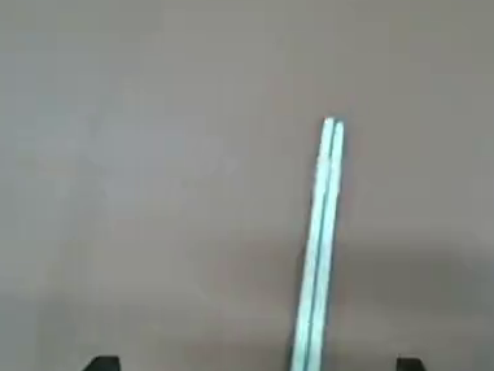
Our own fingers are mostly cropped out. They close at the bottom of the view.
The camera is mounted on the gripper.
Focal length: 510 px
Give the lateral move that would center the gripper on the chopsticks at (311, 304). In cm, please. right: 1.9 cm
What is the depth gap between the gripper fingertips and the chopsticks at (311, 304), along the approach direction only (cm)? 9.9 cm
